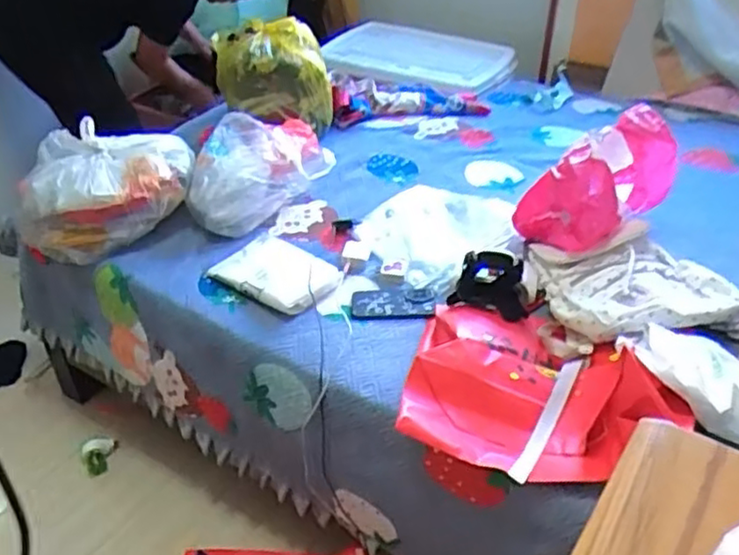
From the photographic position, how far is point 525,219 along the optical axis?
58.55 inches

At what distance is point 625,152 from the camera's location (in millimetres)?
1411

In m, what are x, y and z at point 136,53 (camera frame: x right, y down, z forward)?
(-0.667, -0.642, 1.983)

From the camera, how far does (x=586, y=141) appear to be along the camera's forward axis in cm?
139.7

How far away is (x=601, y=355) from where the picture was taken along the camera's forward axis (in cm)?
119.9

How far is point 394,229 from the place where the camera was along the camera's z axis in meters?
1.574

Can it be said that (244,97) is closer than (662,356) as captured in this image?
No

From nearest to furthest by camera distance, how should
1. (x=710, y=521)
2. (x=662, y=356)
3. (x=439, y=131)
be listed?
1. (x=710, y=521)
2. (x=662, y=356)
3. (x=439, y=131)

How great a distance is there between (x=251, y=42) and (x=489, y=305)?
85.3 cm

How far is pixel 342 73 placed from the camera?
2042mm

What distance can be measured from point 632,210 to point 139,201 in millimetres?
1045

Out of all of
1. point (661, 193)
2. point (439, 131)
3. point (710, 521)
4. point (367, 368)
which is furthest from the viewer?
point (439, 131)

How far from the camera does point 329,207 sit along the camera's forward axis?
5.415ft

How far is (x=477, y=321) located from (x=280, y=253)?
0.436 m

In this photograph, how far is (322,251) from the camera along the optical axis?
148.5 cm

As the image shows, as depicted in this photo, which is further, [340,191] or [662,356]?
[340,191]

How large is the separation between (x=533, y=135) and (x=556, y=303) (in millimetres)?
878

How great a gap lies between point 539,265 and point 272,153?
62.6cm

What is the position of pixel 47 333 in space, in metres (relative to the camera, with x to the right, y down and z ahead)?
(-0.757, 0.132, 1.636)

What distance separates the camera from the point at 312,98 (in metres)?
1.791

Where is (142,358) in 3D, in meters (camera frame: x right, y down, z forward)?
(-0.483, 0.172, 1.487)

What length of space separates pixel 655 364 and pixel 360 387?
1.559 feet

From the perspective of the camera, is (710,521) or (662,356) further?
(662,356)
